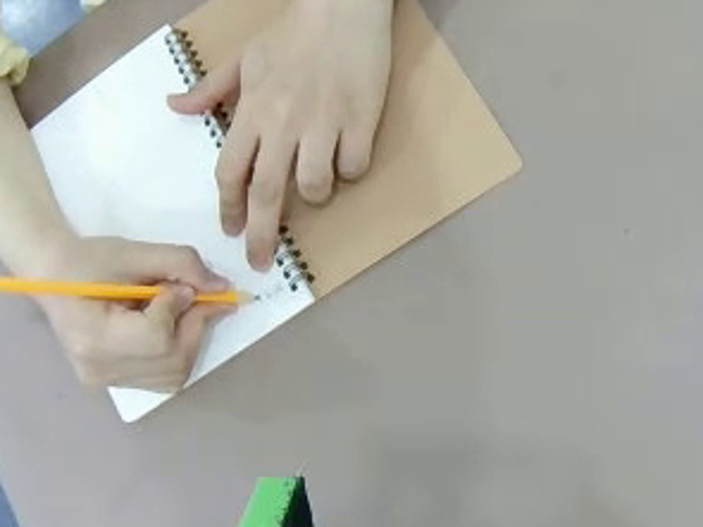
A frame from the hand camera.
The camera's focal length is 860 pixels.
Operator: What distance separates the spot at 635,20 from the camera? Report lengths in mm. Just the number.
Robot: 454
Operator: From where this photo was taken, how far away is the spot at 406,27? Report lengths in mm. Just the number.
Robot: 496
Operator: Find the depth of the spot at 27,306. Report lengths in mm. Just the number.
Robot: 554
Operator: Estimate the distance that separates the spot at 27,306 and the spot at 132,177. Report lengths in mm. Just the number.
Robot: 116
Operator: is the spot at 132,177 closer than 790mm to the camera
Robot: yes
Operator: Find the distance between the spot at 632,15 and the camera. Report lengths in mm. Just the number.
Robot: 455
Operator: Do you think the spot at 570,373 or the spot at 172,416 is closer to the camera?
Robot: spot at 570,373
